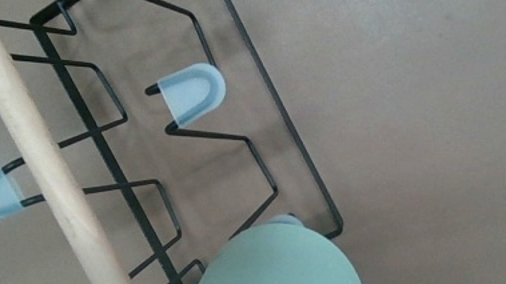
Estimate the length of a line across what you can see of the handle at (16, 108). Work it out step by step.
Physical size ≈ 1.3 cm
Edges: (0, 118), (32, 100)
Size in pixels = sqrt((32 - 0)^2 + (118 - 100)^2) = 37 px
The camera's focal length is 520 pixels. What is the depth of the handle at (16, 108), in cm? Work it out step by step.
Depth = focal length * physical size / size in pixels = 520 * 1.3 / 37 = 18.3 cm
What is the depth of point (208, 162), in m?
0.37
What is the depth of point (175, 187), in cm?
37.6
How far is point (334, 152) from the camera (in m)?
0.35
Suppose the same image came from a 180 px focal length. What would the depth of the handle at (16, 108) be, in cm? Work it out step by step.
Depth = focal length * physical size / size in pixels = 180 * 1.3 / 37 = 6.3 cm
